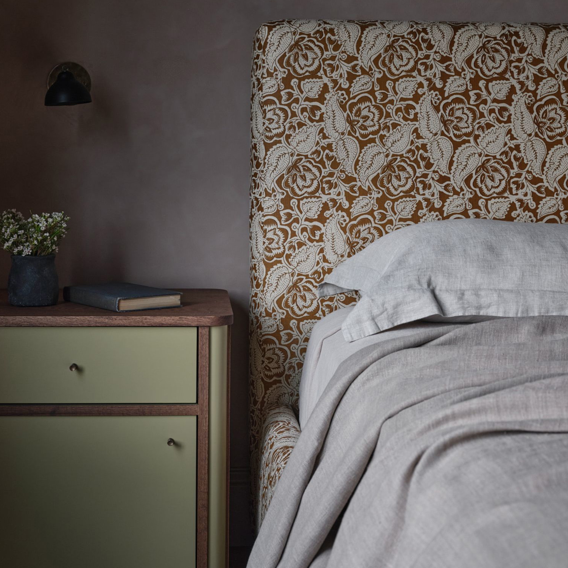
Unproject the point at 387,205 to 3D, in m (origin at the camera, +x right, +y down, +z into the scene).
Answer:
(0.27, -0.21, 1.94)

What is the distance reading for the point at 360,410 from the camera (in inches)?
43.0

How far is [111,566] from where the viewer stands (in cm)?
161

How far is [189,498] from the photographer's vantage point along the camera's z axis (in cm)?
162

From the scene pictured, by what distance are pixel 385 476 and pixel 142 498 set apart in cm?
87

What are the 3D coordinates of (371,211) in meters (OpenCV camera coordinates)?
(0.23, -0.19, 1.94)

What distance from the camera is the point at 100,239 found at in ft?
6.64

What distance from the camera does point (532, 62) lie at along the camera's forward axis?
194 centimetres

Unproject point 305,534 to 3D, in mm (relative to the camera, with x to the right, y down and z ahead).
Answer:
(33, 372, 1063)

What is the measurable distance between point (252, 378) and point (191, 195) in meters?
0.54

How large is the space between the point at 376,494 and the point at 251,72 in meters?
1.37

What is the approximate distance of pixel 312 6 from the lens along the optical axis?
2.04 metres

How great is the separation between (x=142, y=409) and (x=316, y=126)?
855 mm

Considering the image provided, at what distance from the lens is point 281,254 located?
6.33ft

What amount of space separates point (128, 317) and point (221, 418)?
307mm

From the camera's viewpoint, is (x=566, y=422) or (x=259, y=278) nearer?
(x=566, y=422)

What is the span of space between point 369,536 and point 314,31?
140cm

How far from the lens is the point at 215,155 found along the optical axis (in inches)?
80.5

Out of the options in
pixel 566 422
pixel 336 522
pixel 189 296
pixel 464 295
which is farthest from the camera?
pixel 189 296

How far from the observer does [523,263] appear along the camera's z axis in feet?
4.95

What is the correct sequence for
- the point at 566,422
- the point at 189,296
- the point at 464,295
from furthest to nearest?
the point at 189,296 > the point at 464,295 > the point at 566,422

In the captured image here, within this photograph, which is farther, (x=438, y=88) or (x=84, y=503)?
(x=438, y=88)

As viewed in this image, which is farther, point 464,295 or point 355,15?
point 355,15
